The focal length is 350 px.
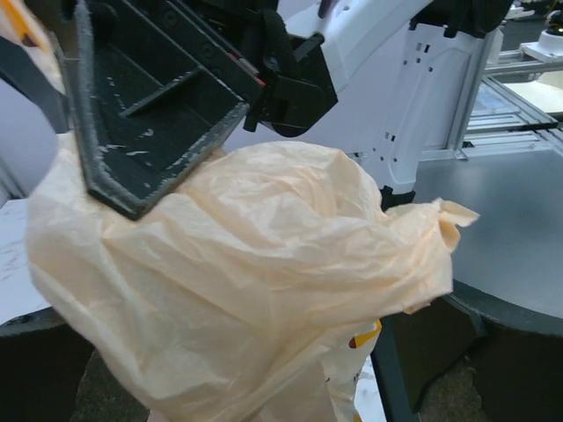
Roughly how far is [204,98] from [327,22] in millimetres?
174

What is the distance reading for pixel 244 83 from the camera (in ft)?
0.459

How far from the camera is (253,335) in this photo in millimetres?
70

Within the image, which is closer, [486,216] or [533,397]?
[533,397]

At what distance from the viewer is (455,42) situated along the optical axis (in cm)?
35.5

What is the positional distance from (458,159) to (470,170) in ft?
0.142

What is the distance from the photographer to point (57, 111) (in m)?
0.099

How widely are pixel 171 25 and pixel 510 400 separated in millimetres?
155

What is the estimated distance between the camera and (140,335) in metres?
0.068

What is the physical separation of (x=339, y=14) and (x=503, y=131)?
76.8cm

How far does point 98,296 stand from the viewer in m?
0.067

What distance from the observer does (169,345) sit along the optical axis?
6.9cm

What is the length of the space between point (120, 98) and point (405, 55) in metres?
0.375

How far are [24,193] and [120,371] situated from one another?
93.0cm

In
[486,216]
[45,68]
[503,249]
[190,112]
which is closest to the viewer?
[45,68]

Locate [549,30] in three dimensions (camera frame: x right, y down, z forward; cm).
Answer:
(87.2, -60.4, 113.3)

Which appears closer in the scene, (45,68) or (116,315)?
(116,315)

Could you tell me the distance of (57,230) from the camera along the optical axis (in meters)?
0.066

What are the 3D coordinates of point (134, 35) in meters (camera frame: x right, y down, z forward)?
(-0.057, -0.067, 0.128)

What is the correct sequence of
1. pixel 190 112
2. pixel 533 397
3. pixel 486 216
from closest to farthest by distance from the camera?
pixel 533 397
pixel 190 112
pixel 486 216

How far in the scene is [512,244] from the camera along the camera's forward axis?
564 millimetres

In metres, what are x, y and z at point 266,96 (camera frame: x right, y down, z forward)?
(-0.014, -0.079, 0.234)

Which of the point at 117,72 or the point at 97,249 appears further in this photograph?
the point at 117,72
